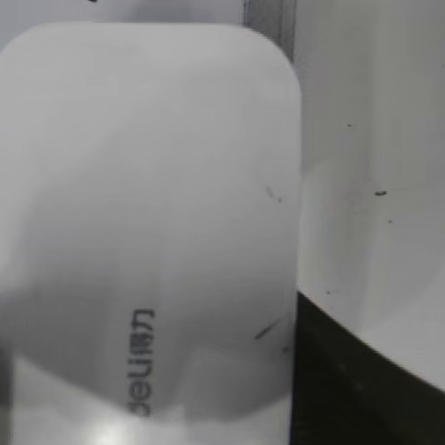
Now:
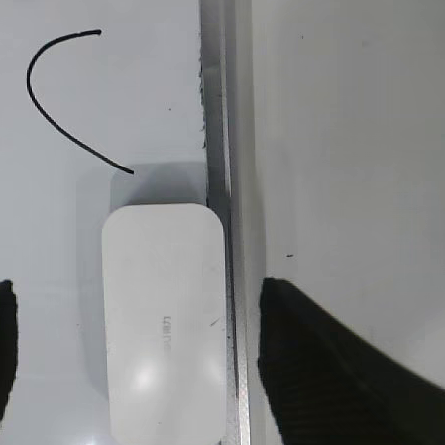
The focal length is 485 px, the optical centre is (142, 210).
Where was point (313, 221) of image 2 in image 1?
[436, 129]
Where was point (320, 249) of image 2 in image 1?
[441, 183]
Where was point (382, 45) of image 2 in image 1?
out of view
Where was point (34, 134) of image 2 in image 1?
out of view
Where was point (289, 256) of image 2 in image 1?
[380, 194]
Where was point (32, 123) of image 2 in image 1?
out of view
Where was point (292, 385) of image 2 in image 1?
on the gripper
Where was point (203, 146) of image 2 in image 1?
out of view
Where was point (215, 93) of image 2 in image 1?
out of view
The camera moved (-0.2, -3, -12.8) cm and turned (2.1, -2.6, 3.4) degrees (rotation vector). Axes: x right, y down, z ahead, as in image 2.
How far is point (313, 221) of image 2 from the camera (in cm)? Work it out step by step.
Same point in image 1: (436, 129)
Lens distortion: small
Without the rotation = (436, 129) rotated by (-2.1, 2.6, -3.4) degrees = (460, 127)
Disparity in x = 460 - 313 = 147 px
Pixels from centre = 460 - 142 = 318 px
Depth = (focal length * move right - pixels from centre * move ahead) / disparity = (485 * (-0.2) - 318 * (-12.8)) / 147 = (-97 - (-4070.4)) / 147 = 3973.4 / 147 = 27.0 cm
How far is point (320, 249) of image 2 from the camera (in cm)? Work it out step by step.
Same point in image 1: (441, 183)
Lens distortion: small
Without the rotation = (441, 183) rotated by (-2.1, 2.6, -3.4) degrees = (470, 181)
Disparity in x = 470 - 320 = 150 px
Pixels from centre = 470 - 142 = 328 px
Depth = (focal length * move right - pixels from centre * move ahead) / disparity = (485 * (-0.2) - 328 * (-12.8)) / 150 = (-97 - (-4198.4)) / 150 = 4101.4 / 150 = 27.3 cm
